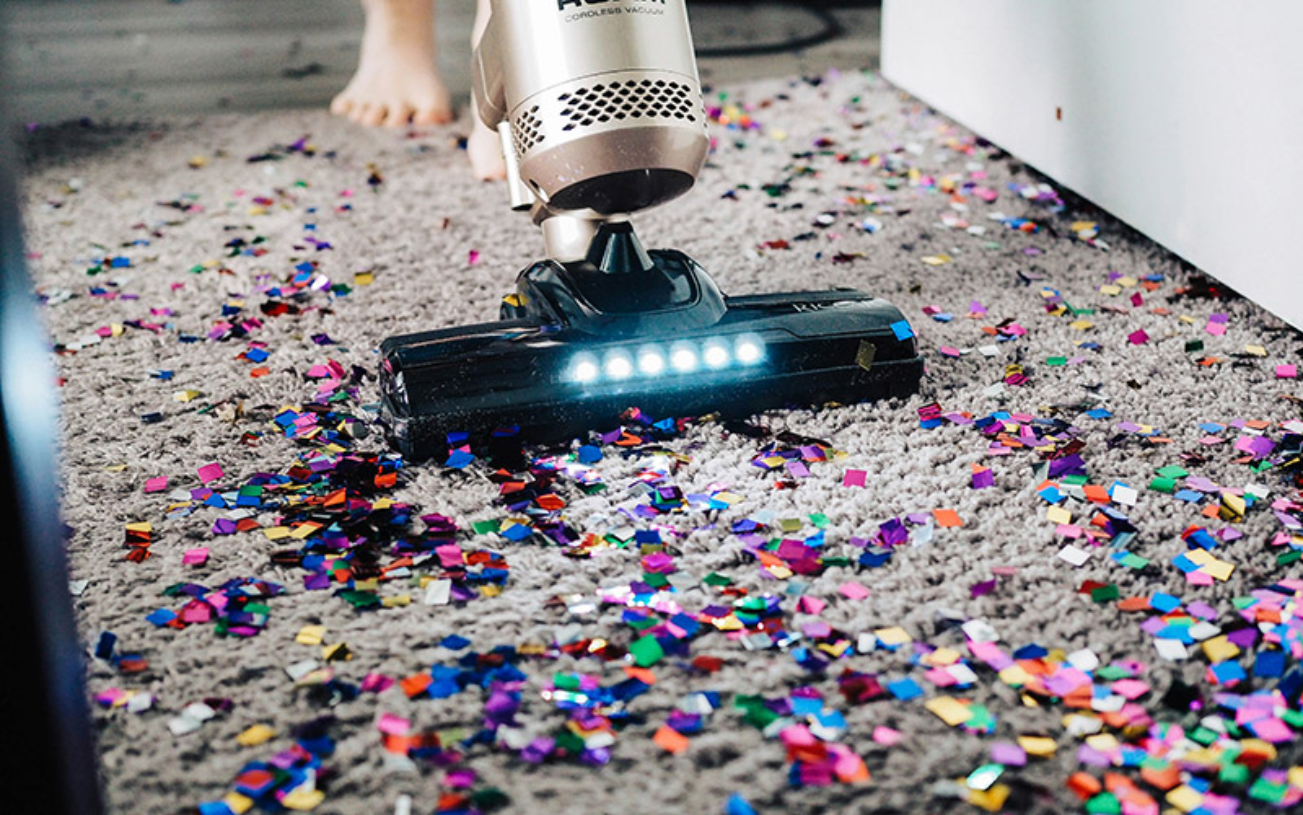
Q: what is distance of the black vacuum nozzle @ (639, 351) to the camera
Give it in inches. Return JSON.
A: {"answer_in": 35.5}
Q: How long does the black vacuum nozzle @ (639, 351) measure from end to end in inches? Return JSON.
A: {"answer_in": 9.6}
